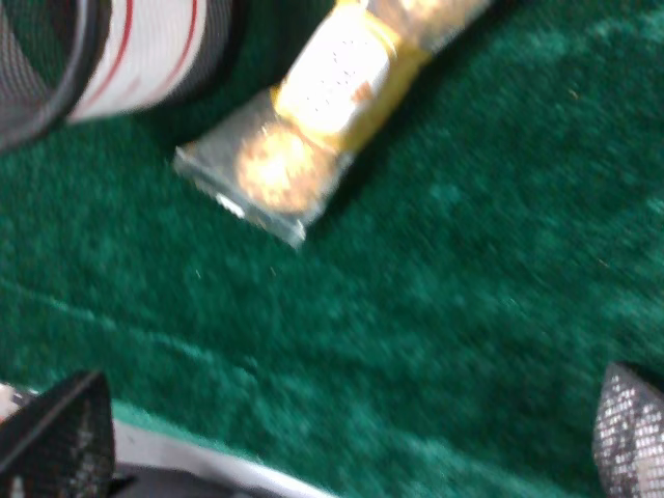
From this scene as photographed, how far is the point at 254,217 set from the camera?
0.770 feet

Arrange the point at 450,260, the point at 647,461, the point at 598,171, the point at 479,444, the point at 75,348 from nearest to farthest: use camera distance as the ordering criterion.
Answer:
the point at 647,461
the point at 598,171
the point at 450,260
the point at 479,444
the point at 75,348

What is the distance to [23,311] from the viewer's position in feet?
0.997

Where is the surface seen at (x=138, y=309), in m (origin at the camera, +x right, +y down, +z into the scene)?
(-0.088, 0.027, 0.287)

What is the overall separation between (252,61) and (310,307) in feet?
0.329

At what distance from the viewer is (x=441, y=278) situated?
24.5 cm

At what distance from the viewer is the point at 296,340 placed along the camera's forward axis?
0.271m

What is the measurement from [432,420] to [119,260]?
152 mm

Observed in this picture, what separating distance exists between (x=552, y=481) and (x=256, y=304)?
143 millimetres

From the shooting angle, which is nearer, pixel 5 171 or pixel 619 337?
pixel 619 337

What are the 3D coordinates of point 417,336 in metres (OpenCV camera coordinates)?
(0.034, 0.035, 0.256)

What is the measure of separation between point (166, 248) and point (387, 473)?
13.8cm

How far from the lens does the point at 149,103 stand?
0.709ft

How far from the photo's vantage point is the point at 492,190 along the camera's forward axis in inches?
9.03

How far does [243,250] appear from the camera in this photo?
26.3 cm

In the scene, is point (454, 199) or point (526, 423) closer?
point (454, 199)

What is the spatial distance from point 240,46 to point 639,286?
6.64 inches

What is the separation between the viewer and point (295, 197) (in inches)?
8.81

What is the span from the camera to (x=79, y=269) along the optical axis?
0.288m

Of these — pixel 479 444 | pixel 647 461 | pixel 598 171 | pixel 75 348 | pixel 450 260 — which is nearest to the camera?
pixel 647 461

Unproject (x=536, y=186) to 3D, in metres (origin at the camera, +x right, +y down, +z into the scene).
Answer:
(0.072, -0.022, 0.225)

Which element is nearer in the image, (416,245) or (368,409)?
(416,245)

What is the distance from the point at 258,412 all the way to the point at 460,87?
166mm
